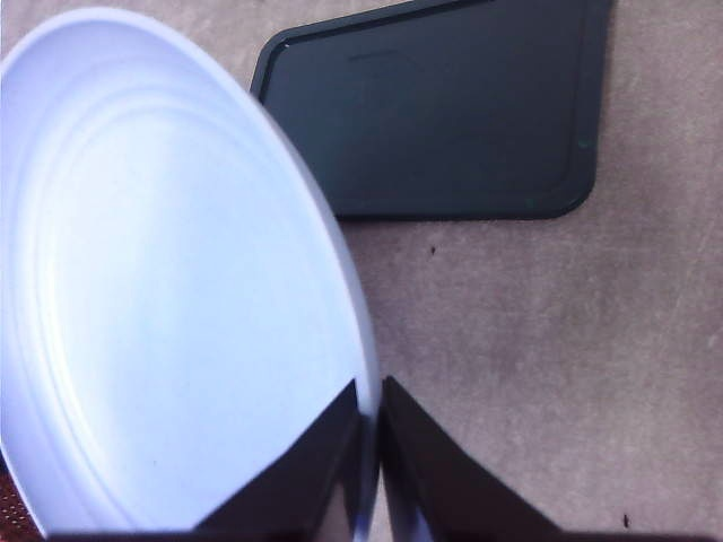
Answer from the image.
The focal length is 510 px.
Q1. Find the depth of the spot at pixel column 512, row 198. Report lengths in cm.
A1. around 28.5 cm

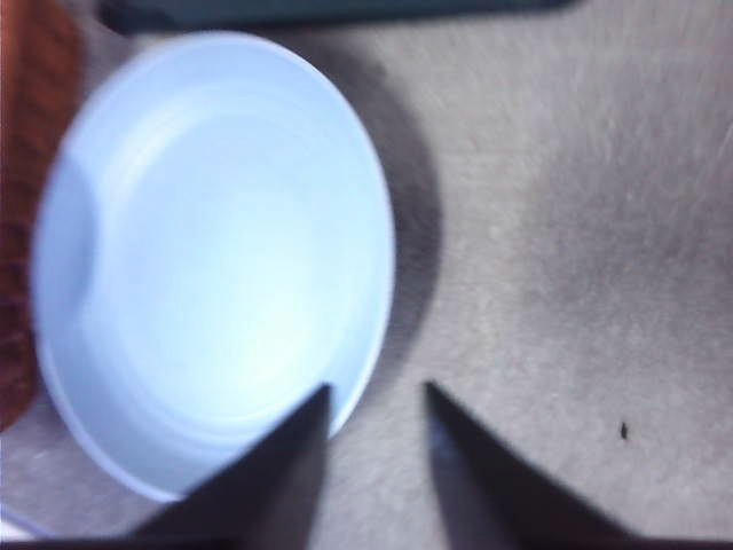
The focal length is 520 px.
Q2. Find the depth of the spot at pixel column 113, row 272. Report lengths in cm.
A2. around 27.2 cm

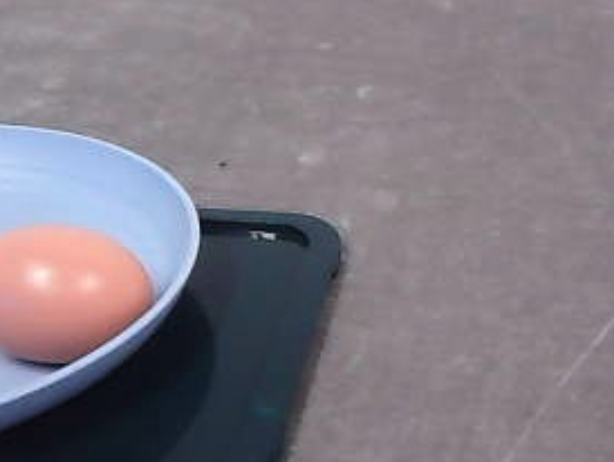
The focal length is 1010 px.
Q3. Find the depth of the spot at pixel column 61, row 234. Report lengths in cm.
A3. around 32.6 cm

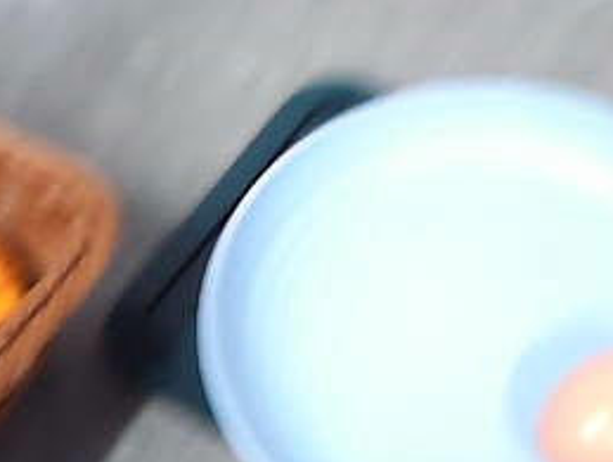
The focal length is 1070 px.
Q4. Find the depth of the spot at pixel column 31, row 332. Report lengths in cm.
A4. around 34.3 cm

